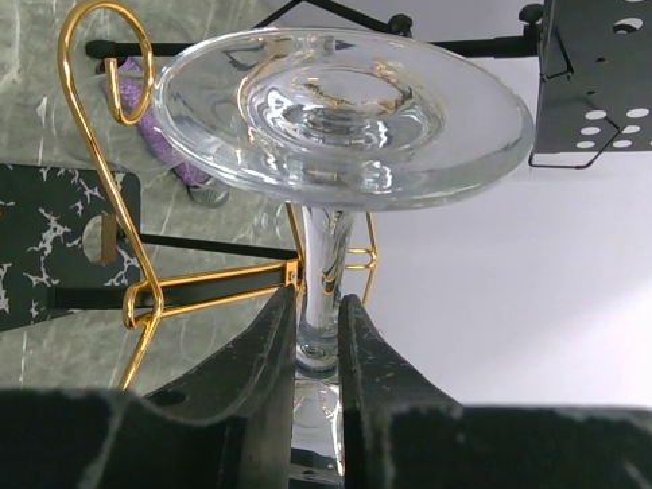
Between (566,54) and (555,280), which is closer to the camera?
(566,54)

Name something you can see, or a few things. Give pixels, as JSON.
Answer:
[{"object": "gold wine glass rack", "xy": [111, 187]}]

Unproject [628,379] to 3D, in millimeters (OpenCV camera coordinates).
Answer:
(524, 233, 892)

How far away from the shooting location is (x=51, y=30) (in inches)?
19.30

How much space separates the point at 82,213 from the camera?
51.9cm

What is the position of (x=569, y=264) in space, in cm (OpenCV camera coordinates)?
(43.4, 3.6, 92.5)

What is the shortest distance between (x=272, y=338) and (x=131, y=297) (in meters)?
0.143

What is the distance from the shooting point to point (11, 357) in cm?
47.7

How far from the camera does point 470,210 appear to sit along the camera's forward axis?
3.225 ft

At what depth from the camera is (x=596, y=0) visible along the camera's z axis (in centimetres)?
39.4

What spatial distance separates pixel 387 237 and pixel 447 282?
144 millimetres

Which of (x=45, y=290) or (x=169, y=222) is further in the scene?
(x=169, y=222)

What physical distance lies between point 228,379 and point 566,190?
0.964 meters

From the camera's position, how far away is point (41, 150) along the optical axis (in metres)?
0.491

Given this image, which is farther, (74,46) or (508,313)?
(508,313)

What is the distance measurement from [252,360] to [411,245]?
0.940 m

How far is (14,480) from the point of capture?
0.031m

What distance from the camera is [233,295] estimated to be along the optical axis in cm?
30.8
